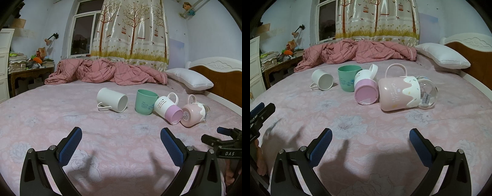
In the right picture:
Input: Which is the more faraway one, the pink mug at pixel <398, 93> or the pillow at pixel <442, 56>?
A. the pillow
B. the pink mug
Output: A.
Input: Which is the more faraway one, the surface at <361, 111> or the surface at <320, 148>?
A. the surface at <320, 148>
B. the surface at <361, 111>
Output: B.
Input: Which is the more faraway one, the surface at <386, 37> or the surface at <369, 115>?
A. the surface at <386, 37>
B. the surface at <369, 115>
Output: A.
Input: Which is the more faraway one, the surface at <364, 144> or the surface at <361, 123>?
A. the surface at <361, 123>
B. the surface at <364, 144>
Output: A.
Input: Let me know the depth of the surface at <344, 82>.
A. 702 mm
B. 323 mm
Output: B.
Input: how far apart the surface at <369, 115> and the surface at <361, 111>
A. 99 mm
B. 51 mm
C. 27 mm
Output: C.
Input: Distance between the pillow at pixel <442, 56> and the surface at <344, 82> please
A. 735 mm
B. 1118 mm
Output: A.
